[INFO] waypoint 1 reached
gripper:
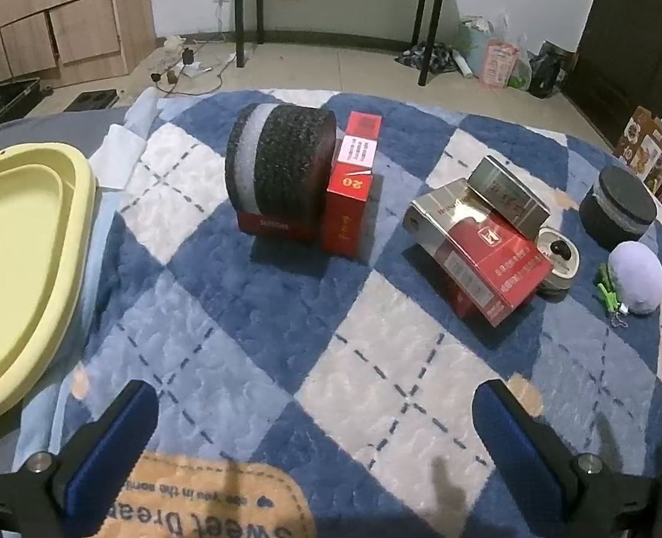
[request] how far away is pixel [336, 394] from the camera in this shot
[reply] approx. 20.4 cm
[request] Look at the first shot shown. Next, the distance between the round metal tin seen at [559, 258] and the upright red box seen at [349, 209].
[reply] approx. 16.0 cm
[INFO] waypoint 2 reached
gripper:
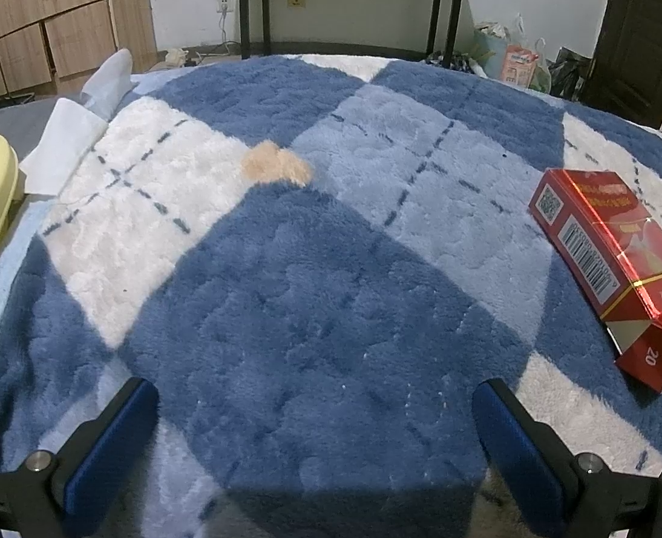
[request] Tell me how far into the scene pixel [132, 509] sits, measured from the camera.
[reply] approx. 8.5 cm
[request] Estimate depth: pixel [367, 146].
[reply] approx. 19.4 cm
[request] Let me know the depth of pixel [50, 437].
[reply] approx. 9.1 cm
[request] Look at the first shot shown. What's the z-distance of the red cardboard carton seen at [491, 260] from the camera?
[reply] approx. 21.3 cm
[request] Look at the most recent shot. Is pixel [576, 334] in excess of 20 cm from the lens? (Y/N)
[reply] N
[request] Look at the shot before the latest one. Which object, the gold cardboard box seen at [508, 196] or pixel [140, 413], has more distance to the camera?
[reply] the gold cardboard box seen at [508, 196]
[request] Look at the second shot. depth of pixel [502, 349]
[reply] approx. 12.8 cm
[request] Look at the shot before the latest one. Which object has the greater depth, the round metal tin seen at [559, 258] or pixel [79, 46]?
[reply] pixel [79, 46]
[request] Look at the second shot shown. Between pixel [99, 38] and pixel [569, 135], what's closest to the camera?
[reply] pixel [569, 135]
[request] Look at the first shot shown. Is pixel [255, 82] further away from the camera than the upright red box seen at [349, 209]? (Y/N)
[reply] Y
